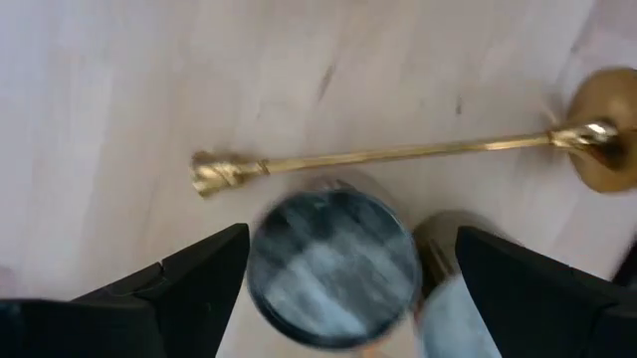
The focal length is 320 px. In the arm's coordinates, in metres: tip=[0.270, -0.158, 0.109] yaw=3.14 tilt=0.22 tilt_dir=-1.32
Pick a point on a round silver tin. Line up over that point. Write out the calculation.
Round silver tin: pixel (333, 268)
Where the gripper would land: (348, 216)
Error right in the picture ≈ -0.007 m
Error up in the picture ≈ -0.025 m
Picture right, in the arm's axes = (cos(yaw), sin(yaw)) = (cos(3.14), sin(3.14)) = (-1.000, 0.002)
Picture up, in the arm's axes = (-sin(yaw), cos(yaw)) = (-0.002, -1.000)
Move = error right × picture right + error up × picture up = -0.007 × (-1.000, 0.002) + (-0.025) × (-0.002, -1.000) = (0.007, 0.025) m
New position = tip + move = (0.270, -0.158) + (0.007, 0.025) = (0.277, -0.133) m
Length of the move = √(0.007² + 0.025²) = 0.026 m
Lined up to begin with (within 0.02 m)? 0.026 ≥ 0.02, so no
